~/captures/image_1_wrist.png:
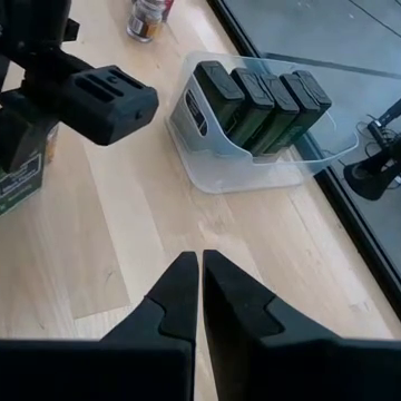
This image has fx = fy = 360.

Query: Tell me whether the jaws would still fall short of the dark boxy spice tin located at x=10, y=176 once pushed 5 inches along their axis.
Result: Yes
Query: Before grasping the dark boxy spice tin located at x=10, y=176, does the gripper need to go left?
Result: Yes
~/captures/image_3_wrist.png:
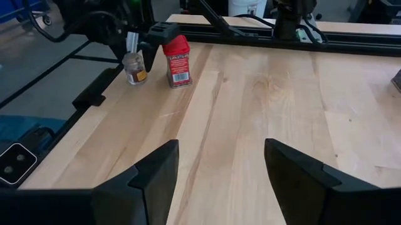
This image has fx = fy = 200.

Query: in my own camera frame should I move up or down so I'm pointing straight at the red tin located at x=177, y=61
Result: up
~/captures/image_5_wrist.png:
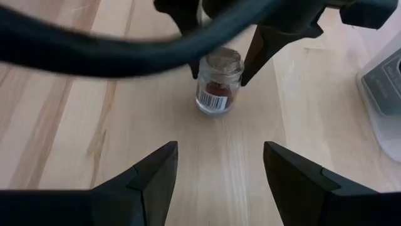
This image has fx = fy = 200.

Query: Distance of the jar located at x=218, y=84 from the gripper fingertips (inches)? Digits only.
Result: 3.4
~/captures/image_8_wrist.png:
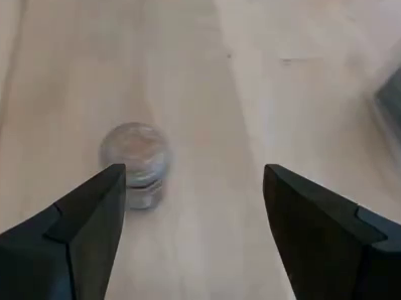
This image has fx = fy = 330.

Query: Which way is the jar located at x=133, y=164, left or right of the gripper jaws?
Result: left
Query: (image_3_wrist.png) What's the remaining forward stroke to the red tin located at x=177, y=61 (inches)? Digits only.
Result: 11.1
